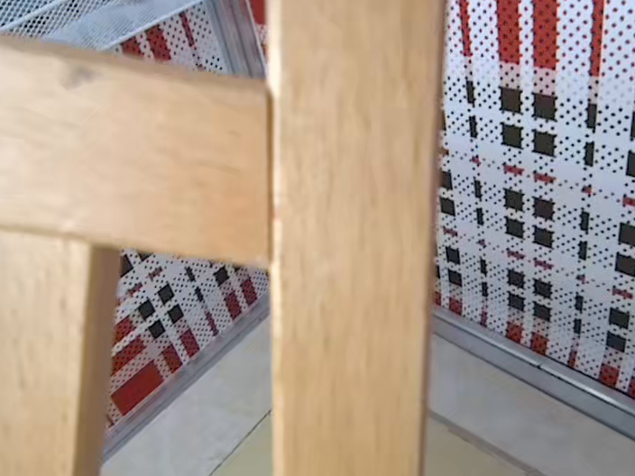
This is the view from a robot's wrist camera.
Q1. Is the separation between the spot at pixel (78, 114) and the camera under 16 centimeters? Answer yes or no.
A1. Yes

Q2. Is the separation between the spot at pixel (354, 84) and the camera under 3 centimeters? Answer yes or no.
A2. No

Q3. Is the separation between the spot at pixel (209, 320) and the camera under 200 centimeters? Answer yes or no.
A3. Yes

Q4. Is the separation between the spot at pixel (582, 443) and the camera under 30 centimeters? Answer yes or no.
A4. No

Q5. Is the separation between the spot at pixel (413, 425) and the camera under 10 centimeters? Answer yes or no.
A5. Yes

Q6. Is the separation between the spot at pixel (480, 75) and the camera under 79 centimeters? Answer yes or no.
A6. Yes

